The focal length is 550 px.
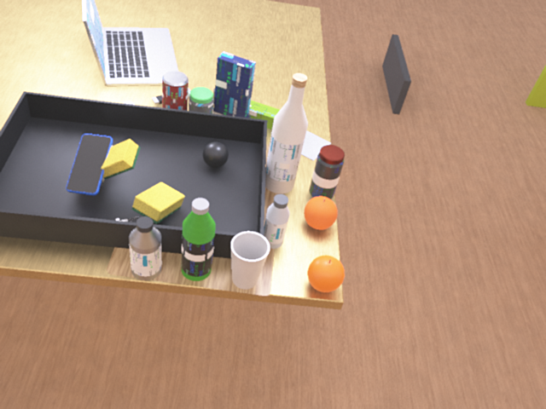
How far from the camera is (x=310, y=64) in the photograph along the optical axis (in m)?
1.77

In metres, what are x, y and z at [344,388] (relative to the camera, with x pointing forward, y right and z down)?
(1.747, 0.226, 0.585)

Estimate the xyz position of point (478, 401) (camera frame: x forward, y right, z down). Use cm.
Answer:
(178.0, 66.2, 63.7)

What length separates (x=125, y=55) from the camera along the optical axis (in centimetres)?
163.3

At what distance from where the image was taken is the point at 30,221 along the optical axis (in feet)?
3.57

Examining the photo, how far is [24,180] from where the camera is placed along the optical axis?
1.24m

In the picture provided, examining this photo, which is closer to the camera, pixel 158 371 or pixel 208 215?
pixel 208 215

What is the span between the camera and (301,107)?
118.3 cm

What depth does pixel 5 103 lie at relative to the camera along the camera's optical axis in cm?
142.1

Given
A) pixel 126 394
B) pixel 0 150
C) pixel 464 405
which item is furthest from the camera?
pixel 464 405

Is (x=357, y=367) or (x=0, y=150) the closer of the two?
(x=0, y=150)

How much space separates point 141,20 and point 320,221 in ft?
3.40

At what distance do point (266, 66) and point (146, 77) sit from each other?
38.2 cm

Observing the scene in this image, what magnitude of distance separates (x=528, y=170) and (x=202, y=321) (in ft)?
5.90

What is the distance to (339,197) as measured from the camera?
2.37 m

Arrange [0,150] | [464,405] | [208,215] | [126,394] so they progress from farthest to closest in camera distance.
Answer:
[464,405] > [126,394] > [0,150] > [208,215]

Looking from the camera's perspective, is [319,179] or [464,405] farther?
[464,405]

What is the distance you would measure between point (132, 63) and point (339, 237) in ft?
3.46

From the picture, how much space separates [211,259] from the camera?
1092mm

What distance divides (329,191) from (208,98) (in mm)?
392

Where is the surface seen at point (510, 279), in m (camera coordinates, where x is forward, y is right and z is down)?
(2.177, 0.937, 0.295)

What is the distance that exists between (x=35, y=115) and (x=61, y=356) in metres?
0.76

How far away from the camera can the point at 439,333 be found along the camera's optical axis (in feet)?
6.39
